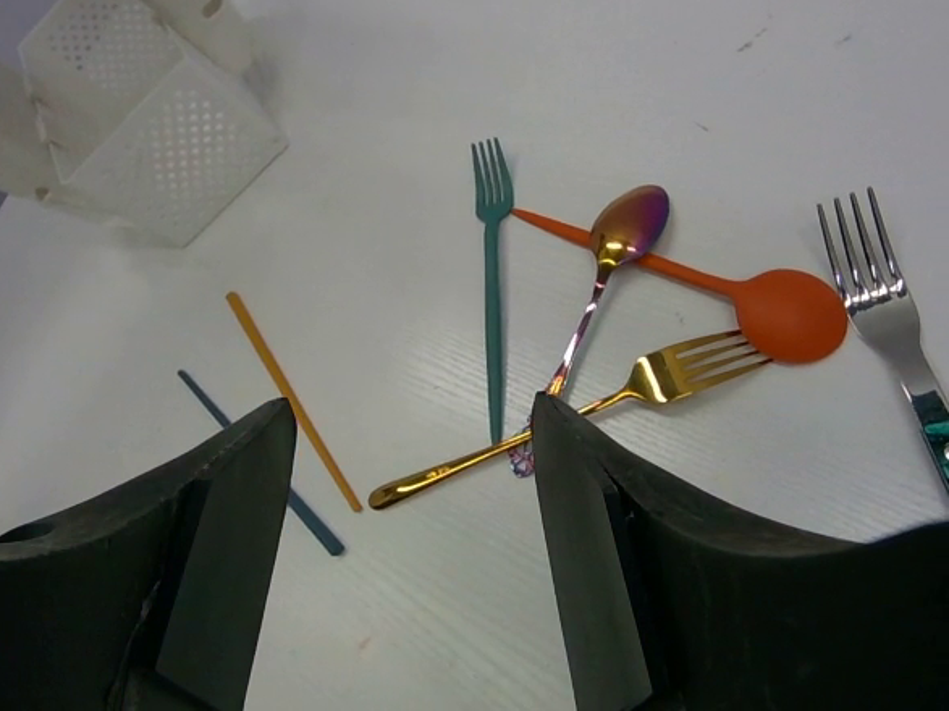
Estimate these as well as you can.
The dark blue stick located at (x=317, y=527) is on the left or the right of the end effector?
left
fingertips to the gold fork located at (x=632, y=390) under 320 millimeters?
yes
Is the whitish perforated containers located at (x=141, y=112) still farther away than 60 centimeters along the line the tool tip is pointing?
no
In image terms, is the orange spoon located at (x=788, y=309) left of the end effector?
no
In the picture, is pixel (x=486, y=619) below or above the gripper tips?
below
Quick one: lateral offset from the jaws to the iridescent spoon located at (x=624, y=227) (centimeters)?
right 10.0
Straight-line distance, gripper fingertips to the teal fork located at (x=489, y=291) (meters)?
0.208
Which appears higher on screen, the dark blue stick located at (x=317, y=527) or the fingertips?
the fingertips
